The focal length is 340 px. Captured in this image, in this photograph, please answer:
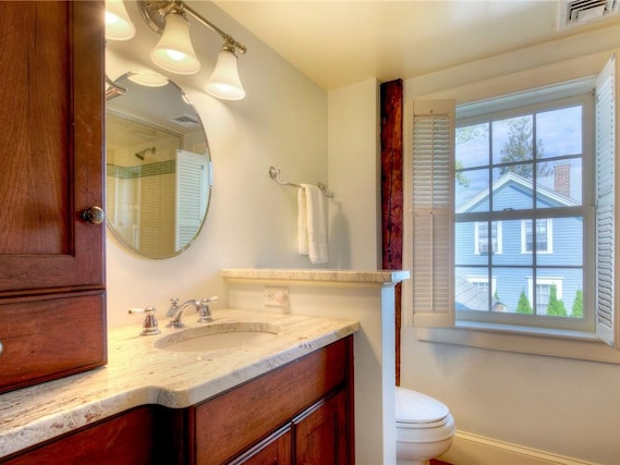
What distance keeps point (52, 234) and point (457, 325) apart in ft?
6.51

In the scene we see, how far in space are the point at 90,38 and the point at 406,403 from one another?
1.72 m

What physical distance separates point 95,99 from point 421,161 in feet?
5.69

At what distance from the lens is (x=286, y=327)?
110cm

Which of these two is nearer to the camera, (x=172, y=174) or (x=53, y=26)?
(x=53, y=26)

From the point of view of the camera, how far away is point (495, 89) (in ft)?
6.34

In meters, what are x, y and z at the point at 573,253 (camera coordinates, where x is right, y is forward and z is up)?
(1.42, 1.85, -0.11)

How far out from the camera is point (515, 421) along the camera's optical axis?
6.03 ft

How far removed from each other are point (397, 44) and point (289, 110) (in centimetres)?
67

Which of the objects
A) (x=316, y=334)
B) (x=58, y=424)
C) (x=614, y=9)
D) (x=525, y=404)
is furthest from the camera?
(x=525, y=404)

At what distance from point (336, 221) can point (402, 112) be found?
81 cm

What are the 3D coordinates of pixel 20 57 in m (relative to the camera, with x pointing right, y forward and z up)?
(-0.50, 0.58, 0.30)

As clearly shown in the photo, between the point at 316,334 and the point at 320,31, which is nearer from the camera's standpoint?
the point at 316,334

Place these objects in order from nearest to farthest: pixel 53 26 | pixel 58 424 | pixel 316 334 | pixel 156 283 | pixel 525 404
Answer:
1. pixel 58 424
2. pixel 53 26
3. pixel 316 334
4. pixel 156 283
5. pixel 525 404

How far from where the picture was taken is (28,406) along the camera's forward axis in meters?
0.51

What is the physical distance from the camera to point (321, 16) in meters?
1.58

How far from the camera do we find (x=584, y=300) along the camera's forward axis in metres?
1.82

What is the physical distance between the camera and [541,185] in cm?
193

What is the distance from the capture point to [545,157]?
75.7 inches

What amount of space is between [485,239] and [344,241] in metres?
0.84

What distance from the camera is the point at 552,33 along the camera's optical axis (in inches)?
68.1

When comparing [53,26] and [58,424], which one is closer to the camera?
[58,424]

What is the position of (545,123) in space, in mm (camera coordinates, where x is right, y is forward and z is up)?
(1327, 1935, 615)
